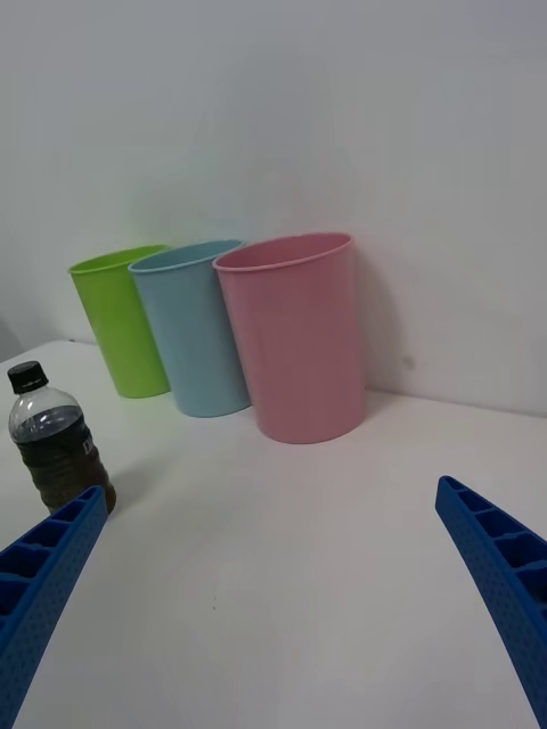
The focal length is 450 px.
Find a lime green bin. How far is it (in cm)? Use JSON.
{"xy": [107, 292], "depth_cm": 66.3}
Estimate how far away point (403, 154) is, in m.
0.477
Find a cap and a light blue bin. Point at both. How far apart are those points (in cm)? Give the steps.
Cap: pixel (22, 378), depth ~ 41.8 cm
Light blue bin: pixel (185, 308), depth ~ 57.2 cm
Difference across the image ~ 15.2 cm
Depth difference = 57.2 - 41.8 = 15.4 cm
Straight-line distance = sqrt(difference across the image**2 + depth difference**2) = sqrt(15.2**2 + 15.4**2) = 21.6 cm
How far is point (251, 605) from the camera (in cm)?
35.5
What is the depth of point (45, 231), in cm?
97.0
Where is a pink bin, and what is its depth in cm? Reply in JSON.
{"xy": [295, 322], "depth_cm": 47.4}
